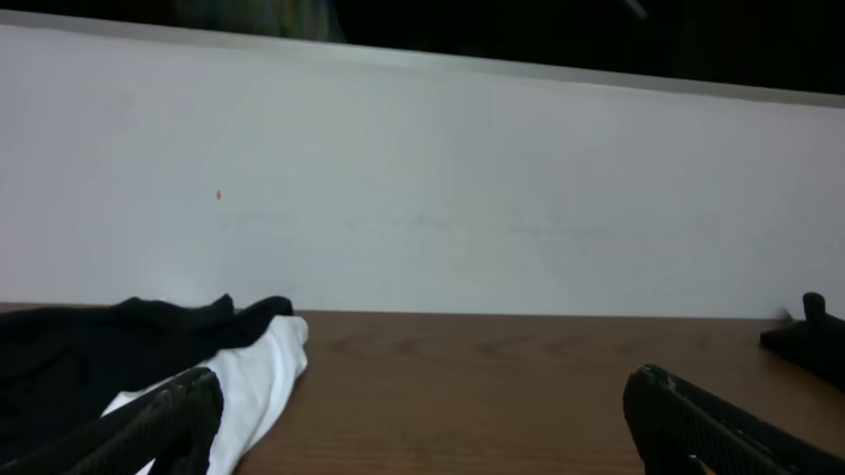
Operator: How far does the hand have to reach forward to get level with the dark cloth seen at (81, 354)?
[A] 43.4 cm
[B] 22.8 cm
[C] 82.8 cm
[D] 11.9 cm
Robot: [B] 22.8 cm
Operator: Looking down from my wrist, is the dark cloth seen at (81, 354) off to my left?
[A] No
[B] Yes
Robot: [B] Yes
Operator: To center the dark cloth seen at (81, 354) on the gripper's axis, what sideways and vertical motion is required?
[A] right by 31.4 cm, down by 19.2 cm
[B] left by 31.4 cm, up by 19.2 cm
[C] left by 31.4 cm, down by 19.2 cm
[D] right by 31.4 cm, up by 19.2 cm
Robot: [C] left by 31.4 cm, down by 19.2 cm
